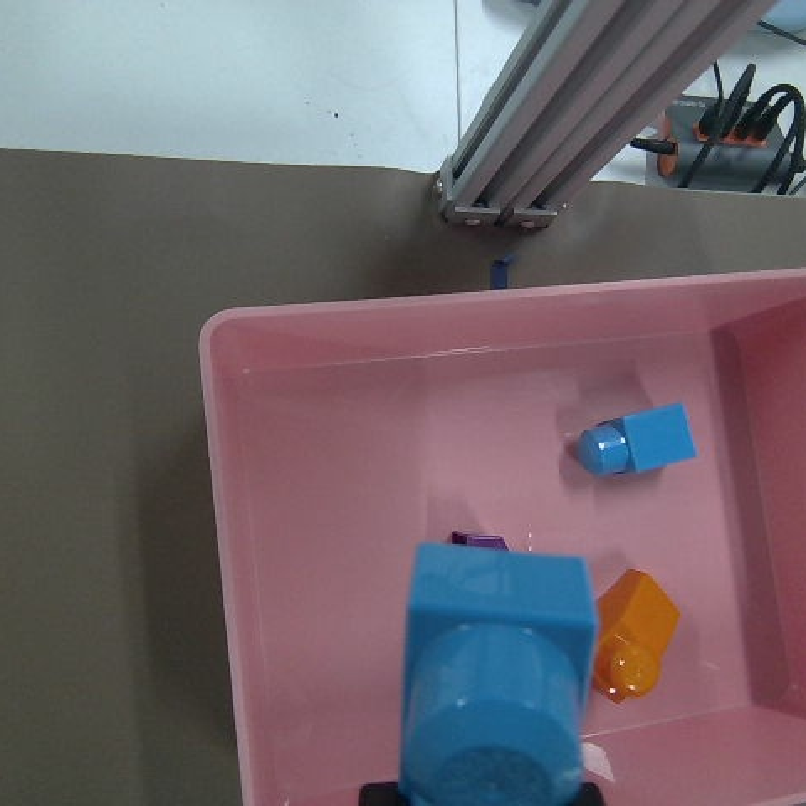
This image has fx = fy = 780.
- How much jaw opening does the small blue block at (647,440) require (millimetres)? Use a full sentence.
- The real width of the small blue block at (647,440) is roughly 31mm.
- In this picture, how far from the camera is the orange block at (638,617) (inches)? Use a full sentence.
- The range from the camera to the orange block at (638,617) is 16.3in.
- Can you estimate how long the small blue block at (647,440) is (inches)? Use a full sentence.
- The estimated length of the small blue block at (647,440) is 2.4in.
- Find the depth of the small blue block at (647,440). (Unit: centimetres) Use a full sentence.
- The small blue block at (647,440) sits 42.5cm from the camera.
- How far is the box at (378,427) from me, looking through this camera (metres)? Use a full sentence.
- The z-distance from the camera to the box at (378,427) is 0.427m.
